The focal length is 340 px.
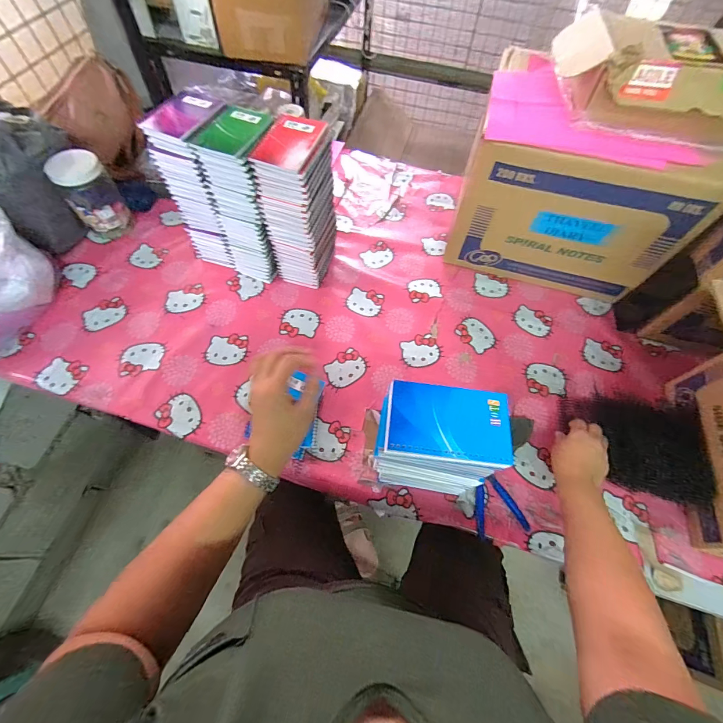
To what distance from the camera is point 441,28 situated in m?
1.379

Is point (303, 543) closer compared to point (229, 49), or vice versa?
point (303, 543)

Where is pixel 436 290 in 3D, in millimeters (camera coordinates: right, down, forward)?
(170, -161, 773)

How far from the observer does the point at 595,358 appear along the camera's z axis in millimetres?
708

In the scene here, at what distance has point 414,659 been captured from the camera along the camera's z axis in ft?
0.839

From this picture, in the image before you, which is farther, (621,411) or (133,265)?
(133,265)

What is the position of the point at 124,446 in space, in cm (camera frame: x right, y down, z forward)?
(-84.6, 30.4, 121.5)

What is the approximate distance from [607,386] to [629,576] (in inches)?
15.47

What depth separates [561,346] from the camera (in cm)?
72.1

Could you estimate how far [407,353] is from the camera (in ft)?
2.281

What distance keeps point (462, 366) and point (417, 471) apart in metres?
0.283

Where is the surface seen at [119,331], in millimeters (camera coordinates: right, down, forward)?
(-488, -60, 685)

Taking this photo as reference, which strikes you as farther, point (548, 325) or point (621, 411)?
point (548, 325)

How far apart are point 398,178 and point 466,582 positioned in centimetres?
95.8

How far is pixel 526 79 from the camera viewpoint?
58.7cm

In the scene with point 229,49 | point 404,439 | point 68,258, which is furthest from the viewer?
point 229,49

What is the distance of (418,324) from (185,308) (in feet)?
1.636

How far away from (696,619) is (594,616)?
766mm

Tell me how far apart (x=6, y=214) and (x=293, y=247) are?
53.5 centimetres

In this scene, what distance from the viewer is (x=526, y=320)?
74.2cm

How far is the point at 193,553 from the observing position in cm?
34.3

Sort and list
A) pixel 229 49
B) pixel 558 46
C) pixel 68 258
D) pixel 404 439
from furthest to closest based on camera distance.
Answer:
pixel 229 49 → pixel 68 258 → pixel 558 46 → pixel 404 439

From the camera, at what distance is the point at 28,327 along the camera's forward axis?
67.0 centimetres
